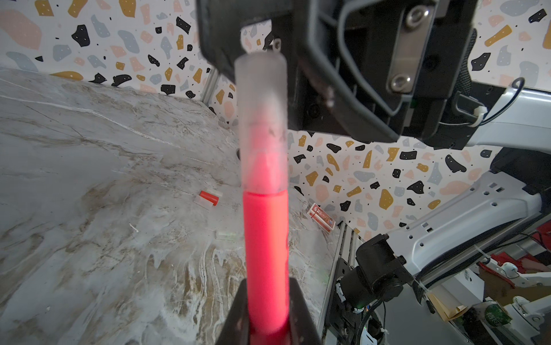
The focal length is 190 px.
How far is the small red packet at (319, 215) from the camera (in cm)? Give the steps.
True size ≈ 9.1 cm
Opposite edges: (310, 207), (333, 228)
Apparent size = √((333 - 310)² + (228 - 207)²) = 31 px
Depth = focal length × true size / apparent size = 190 × 9.1 / 31 = 55.8 cm
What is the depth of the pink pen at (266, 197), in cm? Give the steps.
True size ≈ 1.4 cm
Opposite edges: (243, 199), (288, 196)
Apparent size = √((288 - 243)² + (199 - 196)²) = 45 px
Depth = focal length × true size / apparent size = 190 × 1.4 / 45 = 5.9 cm
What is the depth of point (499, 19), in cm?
45.7
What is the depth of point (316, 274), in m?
0.428
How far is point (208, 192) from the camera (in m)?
0.425
